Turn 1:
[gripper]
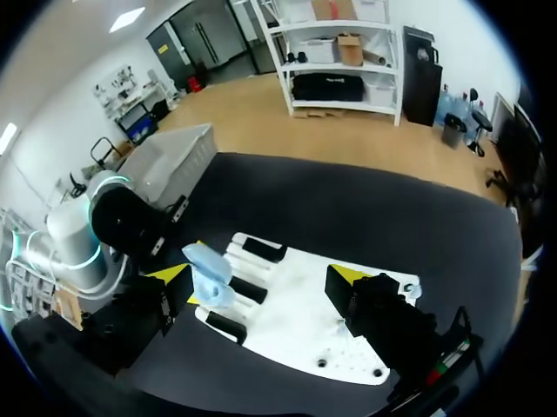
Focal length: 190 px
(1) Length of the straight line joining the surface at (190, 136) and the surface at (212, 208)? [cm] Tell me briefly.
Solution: Approximately 24.3 cm.
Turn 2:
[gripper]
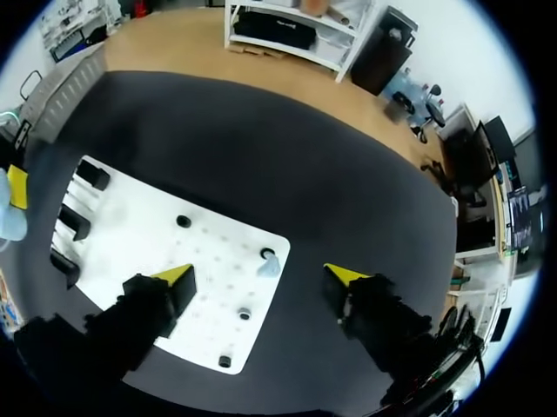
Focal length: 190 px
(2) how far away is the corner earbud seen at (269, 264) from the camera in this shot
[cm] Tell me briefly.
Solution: Estimated at 13.2 cm.
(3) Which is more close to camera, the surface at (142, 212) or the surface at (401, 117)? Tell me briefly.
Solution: That's the surface at (142, 212).
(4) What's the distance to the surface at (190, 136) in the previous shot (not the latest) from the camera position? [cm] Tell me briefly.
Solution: Roughly 45.5 cm from the viewpoint.
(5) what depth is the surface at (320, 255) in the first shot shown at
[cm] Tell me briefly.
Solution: 24.7 cm or so.
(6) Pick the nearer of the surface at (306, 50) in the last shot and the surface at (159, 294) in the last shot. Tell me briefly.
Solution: The surface at (159, 294) in the last shot is nearer the lens.
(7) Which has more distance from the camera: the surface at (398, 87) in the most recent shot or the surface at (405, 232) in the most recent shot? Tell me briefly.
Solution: Probably the surface at (398, 87) in the most recent shot.
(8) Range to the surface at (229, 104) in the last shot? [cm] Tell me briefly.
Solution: The surface at (229, 104) in the last shot sits about 21.2 cm away.
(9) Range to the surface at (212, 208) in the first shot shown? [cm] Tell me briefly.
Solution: The surface at (212, 208) in the first shot shown sits about 35.6 cm away.
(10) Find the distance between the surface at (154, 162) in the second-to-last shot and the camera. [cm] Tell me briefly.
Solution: Roughly 56.1 cm.
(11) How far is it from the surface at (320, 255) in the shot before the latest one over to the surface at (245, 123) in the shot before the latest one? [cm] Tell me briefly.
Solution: Close to 201.5 cm.
